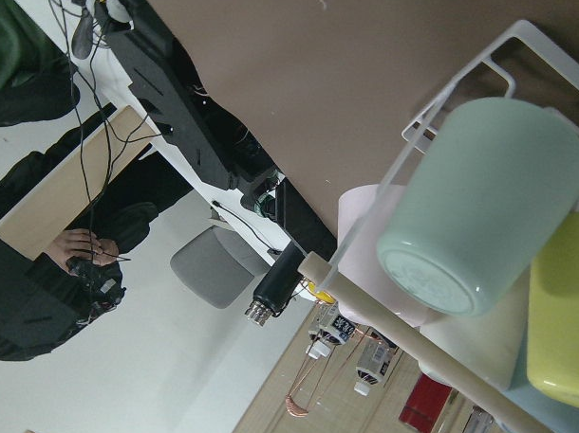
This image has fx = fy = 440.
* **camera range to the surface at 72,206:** 98.4 cm
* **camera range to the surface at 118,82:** 97.5 cm
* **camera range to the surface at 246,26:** 39.2 cm
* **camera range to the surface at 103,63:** 93.5 cm
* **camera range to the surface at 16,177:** 132.6 cm
